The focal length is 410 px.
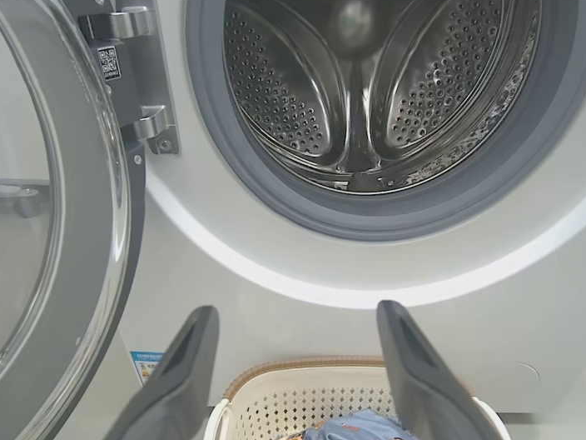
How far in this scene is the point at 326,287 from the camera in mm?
457

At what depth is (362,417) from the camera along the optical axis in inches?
18.15

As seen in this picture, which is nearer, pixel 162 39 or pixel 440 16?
pixel 162 39

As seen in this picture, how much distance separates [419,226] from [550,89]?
0.541 ft

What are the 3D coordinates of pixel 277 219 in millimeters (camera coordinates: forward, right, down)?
(423, -15, 0)

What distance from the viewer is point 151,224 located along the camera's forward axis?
40.2 centimetres

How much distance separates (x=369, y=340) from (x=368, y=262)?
0.355ft

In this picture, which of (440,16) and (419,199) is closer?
(419,199)

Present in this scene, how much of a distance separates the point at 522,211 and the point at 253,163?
0.272m

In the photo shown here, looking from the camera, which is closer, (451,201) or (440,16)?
(451,201)

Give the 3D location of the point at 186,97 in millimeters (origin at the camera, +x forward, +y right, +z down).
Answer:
(366, -93, -105)

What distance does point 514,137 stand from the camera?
384 mm

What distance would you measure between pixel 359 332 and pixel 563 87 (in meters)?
0.315

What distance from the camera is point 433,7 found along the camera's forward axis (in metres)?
0.621

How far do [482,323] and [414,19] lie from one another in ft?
1.467

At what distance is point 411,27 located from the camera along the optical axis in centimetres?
63.4

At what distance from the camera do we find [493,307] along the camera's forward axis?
461 mm

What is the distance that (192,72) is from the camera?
0.355 meters

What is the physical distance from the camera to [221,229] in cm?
42.1

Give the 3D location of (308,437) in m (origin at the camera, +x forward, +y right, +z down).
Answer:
(0.450, 0.018, 0.253)

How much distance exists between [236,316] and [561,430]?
0.504m
